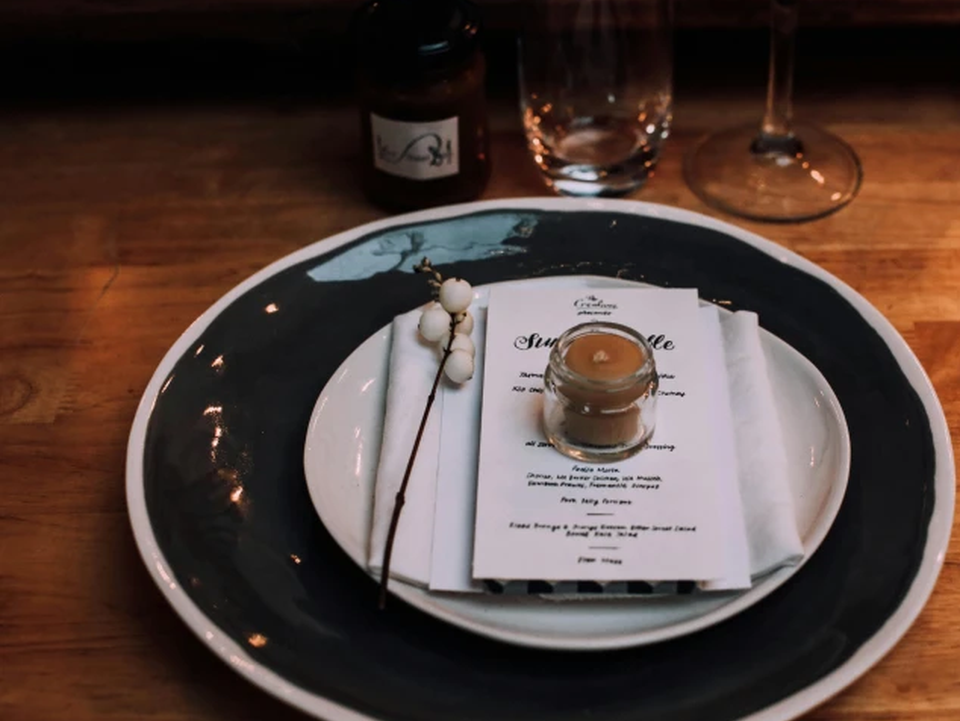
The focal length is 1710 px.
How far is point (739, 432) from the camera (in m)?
0.641
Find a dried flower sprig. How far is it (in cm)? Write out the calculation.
Position in the image: (455, 367)
Edge pixels: (382, 606), (458, 279)
Size in the image = √((458 - 382)² + (606 - 279)²) = 336 px
Actual size ≈ 13.1 cm
Distance from the camera = focal length × actual size / size in the image = 1710 × 13.1 / 336 = 66.7 cm
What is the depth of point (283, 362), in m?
0.672
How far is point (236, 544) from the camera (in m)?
0.606
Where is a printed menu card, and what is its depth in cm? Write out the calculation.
Position in the image: (582, 496)
Edge pixels: (579, 290), (612, 580)
Size in the image = √((612 - 579)² + (580 - 290)²) = 292 px
Actual size ≈ 10.6 cm
Distance from the camera = focal length × actual size / size in the image = 1710 × 10.6 / 292 = 62.1 cm
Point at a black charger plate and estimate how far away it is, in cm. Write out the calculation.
Position in the image: (436, 667)
Edge pixels: (127, 479), (951, 515)
Size in the image = √((951 - 127)² + (515 - 479)²) = 825 px
Actual size ≈ 29.4 cm
Distance from the camera = focal length × actual size / size in the image = 1710 × 29.4 / 825 = 60.9 cm
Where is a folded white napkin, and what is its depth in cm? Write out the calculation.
Position in the image: (423, 483)
Edge pixels: (380, 456), (783, 447)
Size in the image = √((783 - 380)² + (456 - 447)²) = 403 px
Actual size ≈ 14.8 cm
Distance from the camera = focal length × actual size / size in the image = 1710 × 14.8 / 403 = 62.8 cm
